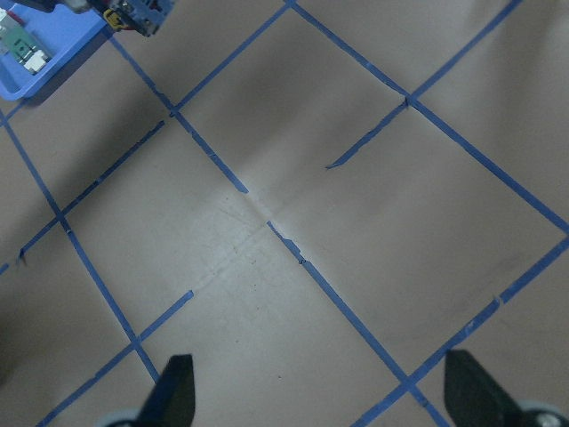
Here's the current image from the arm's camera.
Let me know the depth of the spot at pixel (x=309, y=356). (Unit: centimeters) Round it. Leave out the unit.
48
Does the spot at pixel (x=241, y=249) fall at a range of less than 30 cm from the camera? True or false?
false
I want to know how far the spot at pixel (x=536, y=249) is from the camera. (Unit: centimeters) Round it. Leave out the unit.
45
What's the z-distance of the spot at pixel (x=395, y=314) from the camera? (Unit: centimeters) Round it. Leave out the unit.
47
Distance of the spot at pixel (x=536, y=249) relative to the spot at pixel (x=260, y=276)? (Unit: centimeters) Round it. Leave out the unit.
32
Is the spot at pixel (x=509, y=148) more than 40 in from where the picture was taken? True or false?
false
